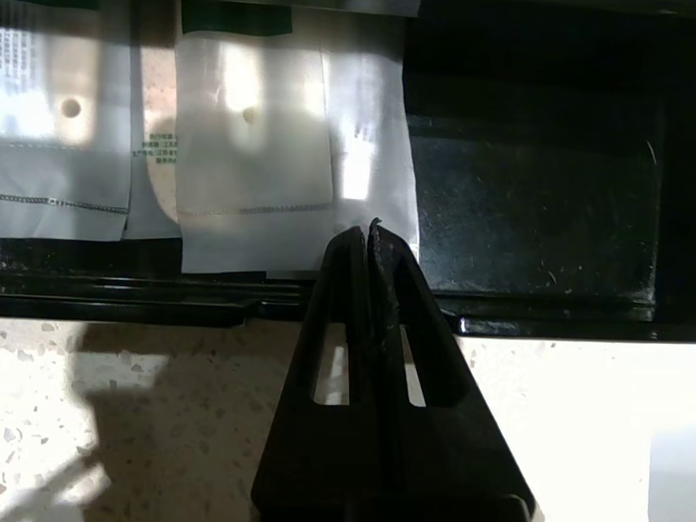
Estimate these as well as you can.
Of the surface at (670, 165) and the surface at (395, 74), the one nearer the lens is the surface at (395, 74).
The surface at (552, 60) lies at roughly 13.9 centimeters from the camera.
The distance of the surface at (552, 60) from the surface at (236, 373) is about 12.4 centimeters.
